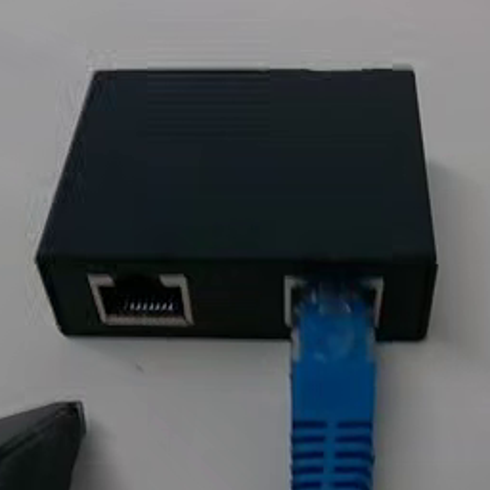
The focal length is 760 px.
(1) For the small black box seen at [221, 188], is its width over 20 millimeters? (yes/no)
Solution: Yes
